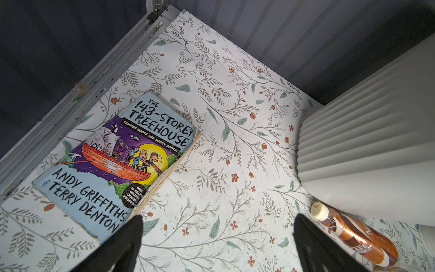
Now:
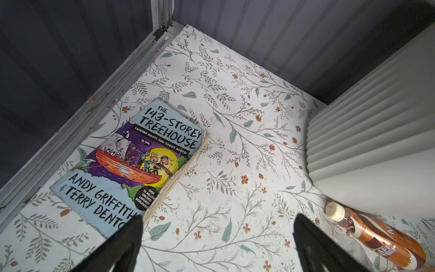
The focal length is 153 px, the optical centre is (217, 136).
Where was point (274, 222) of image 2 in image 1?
[260, 220]
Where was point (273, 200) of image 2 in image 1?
[261, 198]
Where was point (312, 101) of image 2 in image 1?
[308, 100]
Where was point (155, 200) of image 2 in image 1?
[143, 198]
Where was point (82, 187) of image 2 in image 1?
[67, 183]
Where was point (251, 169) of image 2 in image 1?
[242, 167]
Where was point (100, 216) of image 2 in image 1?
[86, 213]
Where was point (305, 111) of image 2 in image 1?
[300, 110]
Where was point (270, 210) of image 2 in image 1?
[257, 208]
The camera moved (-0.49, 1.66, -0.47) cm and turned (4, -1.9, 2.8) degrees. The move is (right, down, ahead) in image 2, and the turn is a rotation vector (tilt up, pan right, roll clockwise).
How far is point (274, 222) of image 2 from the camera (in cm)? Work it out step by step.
Same point in image 1: (260, 220)
Lens distortion: small, but non-square pixels can throw off triangulation
Depth by eye ~ 29.0 cm
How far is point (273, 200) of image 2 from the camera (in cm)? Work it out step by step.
Same point in image 1: (261, 198)
Lens distortion: small
With the camera's turn undone = (261, 198) rotated by (-4, 1.9, -2.8) degrees = (271, 209)
Parallax in y = 209 - 200 = 9 px, too small to triangulate
Depth by eye ~ 30.6 cm
